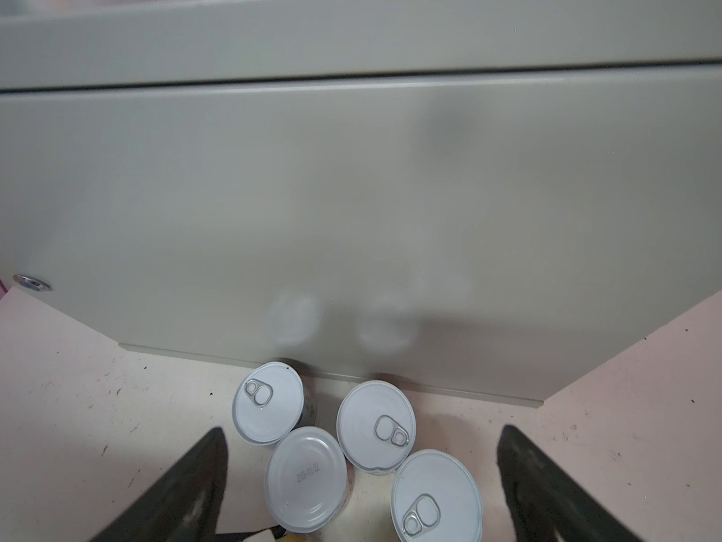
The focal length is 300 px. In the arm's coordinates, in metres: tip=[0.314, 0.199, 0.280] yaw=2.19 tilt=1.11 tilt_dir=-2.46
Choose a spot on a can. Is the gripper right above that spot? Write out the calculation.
Can: at (376, 424)
Spot straight below the gripper: (386, 488)
Gap right in the image: about -0.005 m
Gap up in the image: about 0.045 m
Image right, in the arm's axes = (cos(yaw), sin(yaw)) = (cos(2.19), sin(2.19)) = (-0.580, 0.814)
Image up, in the arm's axes = (-sin(yaw), cos(yaw)) = (-0.814, -0.580)
Move = gap right * image right + gap up * image up = -0.005 * (-0.580, 0.814) + 0.045 * (-0.814, -0.580) = (-0.034, -0.030) m
New position = tip + move = (0.314, 0.199) + (-0.034, -0.030) = (0.280, 0.169) m
Length of the move = sqrt((-0.034)^2 + (-0.030)^2) = 0.045 m
Lined up (within 0.02 m)? 0.045 >= 0.02, so no
